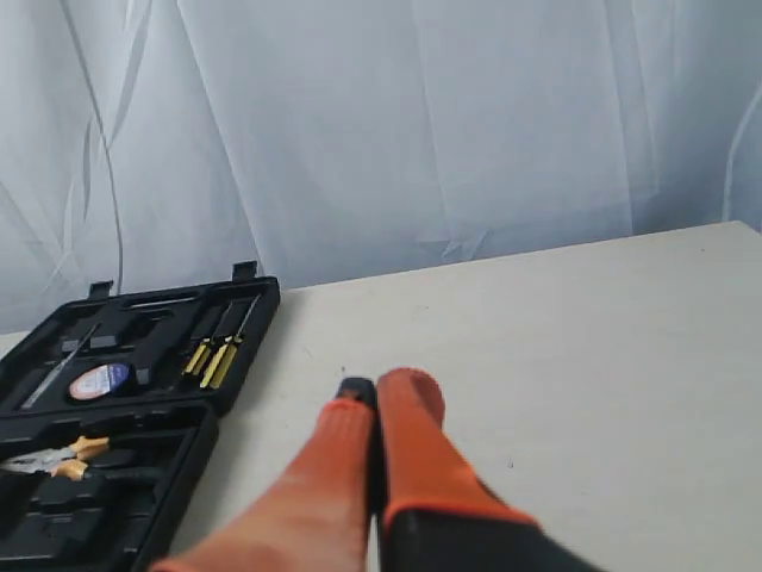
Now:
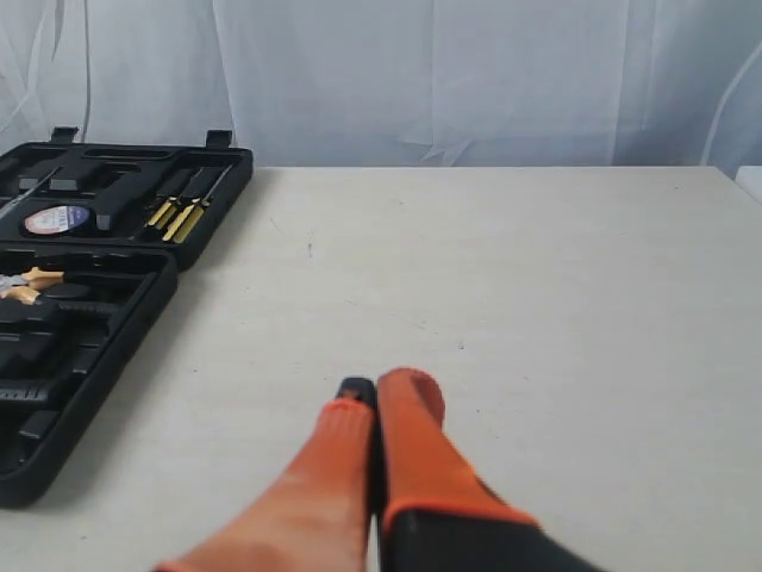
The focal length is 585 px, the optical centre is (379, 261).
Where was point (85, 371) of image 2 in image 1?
[135, 549]
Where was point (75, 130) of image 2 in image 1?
[110, 283]
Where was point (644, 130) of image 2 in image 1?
[658, 194]
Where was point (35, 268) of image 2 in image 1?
[81, 438]
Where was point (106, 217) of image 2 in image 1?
[145, 371]
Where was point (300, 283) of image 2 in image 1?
hidden
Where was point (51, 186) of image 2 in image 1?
[92, 345]
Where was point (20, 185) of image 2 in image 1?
[63, 348]
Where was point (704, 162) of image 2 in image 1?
[726, 218]
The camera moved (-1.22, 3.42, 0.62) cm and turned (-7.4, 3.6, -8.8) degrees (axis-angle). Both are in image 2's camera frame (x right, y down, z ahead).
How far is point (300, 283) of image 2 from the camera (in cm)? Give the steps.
Match in image 1: hidden, so can't triangulate
Estimated depth ≈ 48.3 cm
